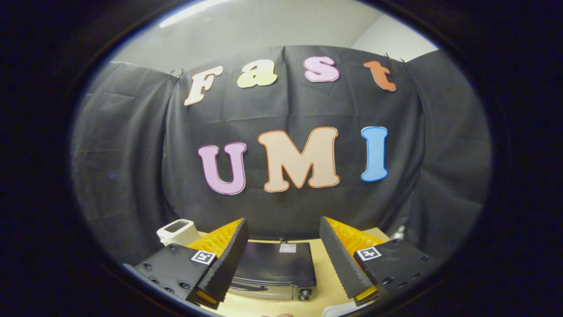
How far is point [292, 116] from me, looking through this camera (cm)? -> 64.8
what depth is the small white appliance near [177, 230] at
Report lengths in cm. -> 46.7
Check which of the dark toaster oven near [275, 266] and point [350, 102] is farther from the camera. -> point [350, 102]
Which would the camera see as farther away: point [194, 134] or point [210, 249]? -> point [194, 134]
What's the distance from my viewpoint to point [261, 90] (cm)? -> 66.0
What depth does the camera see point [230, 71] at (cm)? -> 67.6
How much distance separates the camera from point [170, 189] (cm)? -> 74.9
